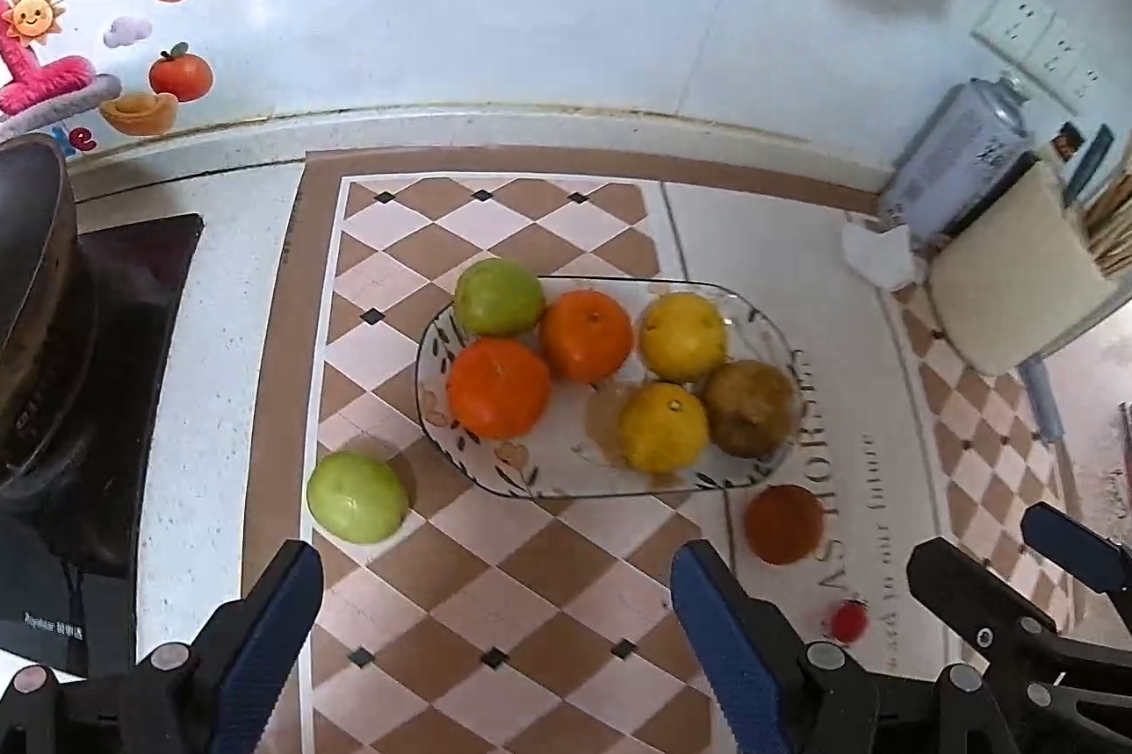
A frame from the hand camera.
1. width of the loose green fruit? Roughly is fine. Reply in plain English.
The loose green fruit: about 6 cm.
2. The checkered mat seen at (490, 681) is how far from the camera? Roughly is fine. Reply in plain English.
Estimated at 30 cm.
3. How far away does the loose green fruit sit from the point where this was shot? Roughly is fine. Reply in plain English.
Somewhere near 29 cm.
